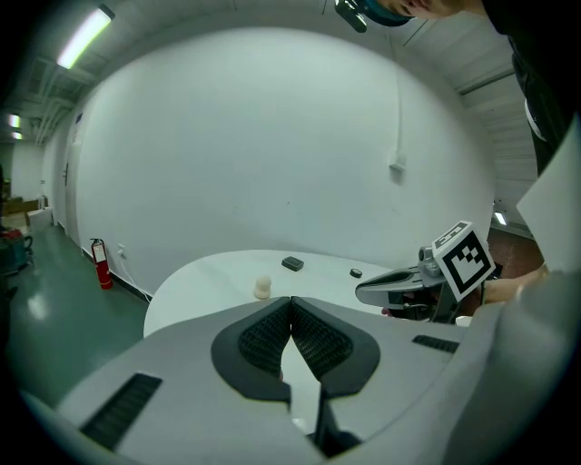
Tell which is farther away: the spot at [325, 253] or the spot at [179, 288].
spot at [325, 253]
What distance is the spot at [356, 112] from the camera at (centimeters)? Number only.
56.4
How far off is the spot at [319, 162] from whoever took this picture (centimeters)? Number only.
61.8
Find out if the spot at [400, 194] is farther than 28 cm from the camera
yes
